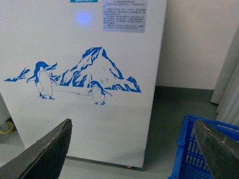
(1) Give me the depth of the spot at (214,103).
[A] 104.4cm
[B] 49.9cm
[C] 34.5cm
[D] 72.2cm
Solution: A
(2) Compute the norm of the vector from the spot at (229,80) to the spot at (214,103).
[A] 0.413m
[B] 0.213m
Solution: B
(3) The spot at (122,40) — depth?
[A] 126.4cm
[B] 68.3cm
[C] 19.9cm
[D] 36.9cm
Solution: D
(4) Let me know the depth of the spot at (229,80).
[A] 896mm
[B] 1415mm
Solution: A
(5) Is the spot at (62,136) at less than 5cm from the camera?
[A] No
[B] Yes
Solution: A
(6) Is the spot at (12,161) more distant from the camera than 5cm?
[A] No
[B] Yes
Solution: B
